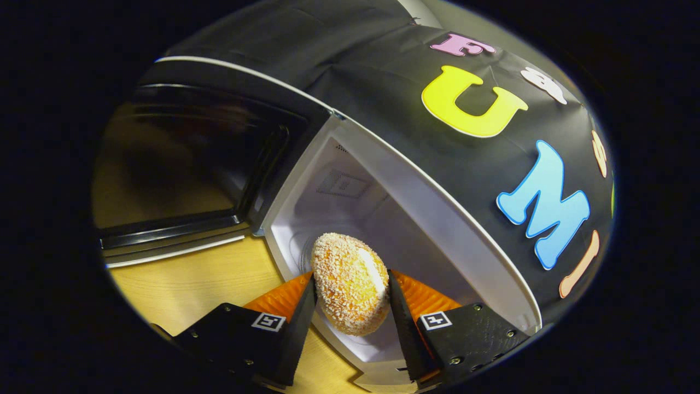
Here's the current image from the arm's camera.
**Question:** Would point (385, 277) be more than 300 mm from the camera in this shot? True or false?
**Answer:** false

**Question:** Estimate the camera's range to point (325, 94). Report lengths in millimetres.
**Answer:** approx. 642 mm

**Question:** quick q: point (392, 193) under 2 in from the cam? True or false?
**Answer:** false

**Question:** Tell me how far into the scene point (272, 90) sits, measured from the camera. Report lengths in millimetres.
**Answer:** approx. 102 mm

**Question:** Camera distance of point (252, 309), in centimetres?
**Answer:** approx. 6.9 cm

